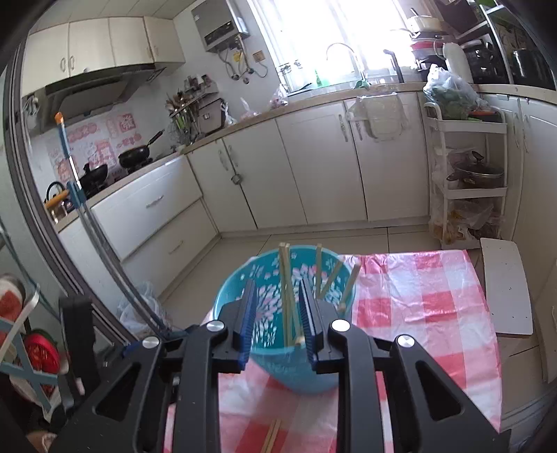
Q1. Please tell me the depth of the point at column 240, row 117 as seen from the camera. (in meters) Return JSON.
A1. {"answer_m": 1.326}

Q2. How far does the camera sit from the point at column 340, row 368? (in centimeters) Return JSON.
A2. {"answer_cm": 6.3}

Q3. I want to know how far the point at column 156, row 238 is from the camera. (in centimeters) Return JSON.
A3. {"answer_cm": 114.2}

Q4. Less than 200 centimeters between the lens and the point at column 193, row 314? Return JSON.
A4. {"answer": true}

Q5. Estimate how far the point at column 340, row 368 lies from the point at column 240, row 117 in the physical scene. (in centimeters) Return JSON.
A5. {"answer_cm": 155.3}

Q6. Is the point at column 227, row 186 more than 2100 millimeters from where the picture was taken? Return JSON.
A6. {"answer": false}

